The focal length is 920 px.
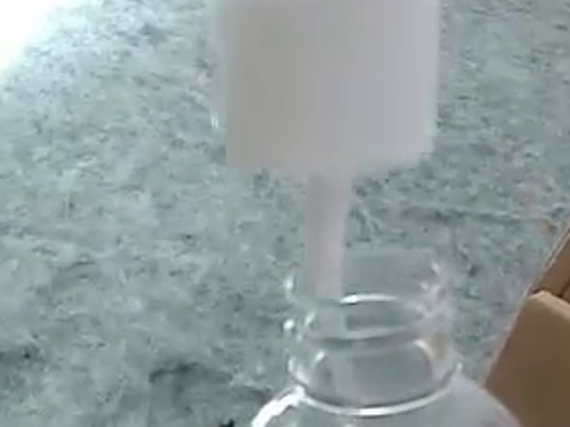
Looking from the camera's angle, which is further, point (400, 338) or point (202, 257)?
point (202, 257)

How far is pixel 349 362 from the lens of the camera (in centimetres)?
11.1

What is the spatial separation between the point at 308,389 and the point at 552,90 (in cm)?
35.5

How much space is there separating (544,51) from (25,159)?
0.27m

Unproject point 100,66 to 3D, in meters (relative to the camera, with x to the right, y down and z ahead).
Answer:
(-0.073, -0.059, 0.383)

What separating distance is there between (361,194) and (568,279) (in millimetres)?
89

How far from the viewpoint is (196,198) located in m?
0.33

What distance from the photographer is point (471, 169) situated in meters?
0.37

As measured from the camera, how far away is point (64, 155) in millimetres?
335

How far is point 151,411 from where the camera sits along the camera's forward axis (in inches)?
10.13

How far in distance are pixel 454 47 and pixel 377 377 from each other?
1.194ft

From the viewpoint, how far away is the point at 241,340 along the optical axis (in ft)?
0.92

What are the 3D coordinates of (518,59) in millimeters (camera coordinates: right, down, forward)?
(116, -76, 452)

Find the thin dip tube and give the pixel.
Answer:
(320, 257)

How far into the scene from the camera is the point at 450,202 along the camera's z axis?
353 millimetres

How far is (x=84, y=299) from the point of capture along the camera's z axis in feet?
0.93

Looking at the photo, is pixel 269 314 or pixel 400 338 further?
pixel 269 314
